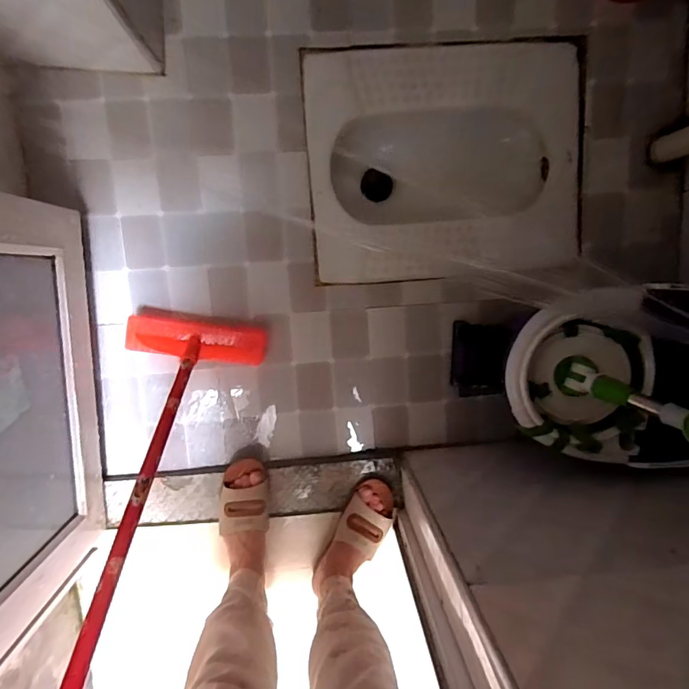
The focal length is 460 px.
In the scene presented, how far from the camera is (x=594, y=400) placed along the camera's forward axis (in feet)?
2.285

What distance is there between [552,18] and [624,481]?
32.29 inches

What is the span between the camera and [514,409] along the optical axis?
718 millimetres

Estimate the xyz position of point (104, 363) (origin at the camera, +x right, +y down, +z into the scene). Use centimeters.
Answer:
(-45.5, 3.6, 86.7)

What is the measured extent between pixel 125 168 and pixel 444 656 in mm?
911

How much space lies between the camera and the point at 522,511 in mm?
675

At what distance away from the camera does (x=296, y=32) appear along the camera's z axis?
0.799 m

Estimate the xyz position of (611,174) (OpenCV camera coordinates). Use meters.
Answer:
(0.505, -0.321, 0.865)

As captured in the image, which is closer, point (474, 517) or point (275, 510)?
point (474, 517)

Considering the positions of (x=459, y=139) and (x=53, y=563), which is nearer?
(x=53, y=563)

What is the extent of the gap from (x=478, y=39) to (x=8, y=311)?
2.844 ft

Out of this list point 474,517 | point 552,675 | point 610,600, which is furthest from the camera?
point 474,517

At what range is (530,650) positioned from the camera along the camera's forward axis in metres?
0.437

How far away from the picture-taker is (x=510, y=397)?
0.718 m

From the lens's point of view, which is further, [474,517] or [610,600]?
[474,517]

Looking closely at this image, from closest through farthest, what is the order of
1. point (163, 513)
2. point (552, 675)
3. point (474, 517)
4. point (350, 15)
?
point (552, 675) → point (474, 517) → point (350, 15) → point (163, 513)

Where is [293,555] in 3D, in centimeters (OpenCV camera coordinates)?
(-10.6, 43.7, 94.6)

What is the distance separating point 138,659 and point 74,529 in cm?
52.8

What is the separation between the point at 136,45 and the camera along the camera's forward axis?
695 mm

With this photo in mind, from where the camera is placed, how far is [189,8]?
780mm

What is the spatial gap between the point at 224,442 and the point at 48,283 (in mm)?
415

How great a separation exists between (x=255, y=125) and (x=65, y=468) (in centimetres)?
67.6

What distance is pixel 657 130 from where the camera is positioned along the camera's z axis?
86.3 centimetres
